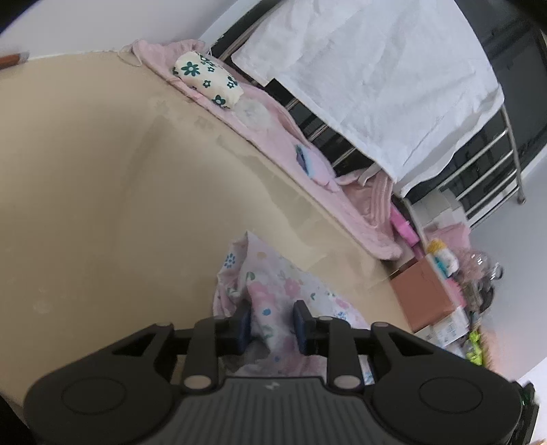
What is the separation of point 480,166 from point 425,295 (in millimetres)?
752

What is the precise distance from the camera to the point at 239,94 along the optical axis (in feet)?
1.348

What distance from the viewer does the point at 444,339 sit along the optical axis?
47.9 centimetres

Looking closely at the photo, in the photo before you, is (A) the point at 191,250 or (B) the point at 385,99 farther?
(B) the point at 385,99

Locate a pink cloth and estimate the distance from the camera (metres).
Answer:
[274,137], 0.543 metres

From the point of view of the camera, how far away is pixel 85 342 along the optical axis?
9.0 centimetres

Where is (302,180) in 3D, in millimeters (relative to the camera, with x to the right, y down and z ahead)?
(65, -146, 553)

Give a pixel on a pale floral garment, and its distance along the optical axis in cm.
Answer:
(274, 291), 14.3 cm

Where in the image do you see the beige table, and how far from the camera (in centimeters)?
(103,171), 15.3 centimeters

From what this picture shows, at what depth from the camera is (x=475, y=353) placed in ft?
1.793

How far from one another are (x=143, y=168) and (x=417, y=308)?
0.655 m

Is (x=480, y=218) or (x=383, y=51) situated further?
(x=480, y=218)

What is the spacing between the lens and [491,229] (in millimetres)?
965

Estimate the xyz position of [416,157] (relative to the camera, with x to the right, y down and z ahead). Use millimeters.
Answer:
(487, -303, 729)

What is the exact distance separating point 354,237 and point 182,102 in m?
0.499

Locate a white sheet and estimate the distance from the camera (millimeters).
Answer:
[376, 75], 591 millimeters

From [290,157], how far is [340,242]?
9.28 inches

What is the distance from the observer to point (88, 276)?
109 mm

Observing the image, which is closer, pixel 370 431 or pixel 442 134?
pixel 370 431

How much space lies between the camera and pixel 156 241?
0.161m

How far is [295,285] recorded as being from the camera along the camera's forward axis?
0.156 meters
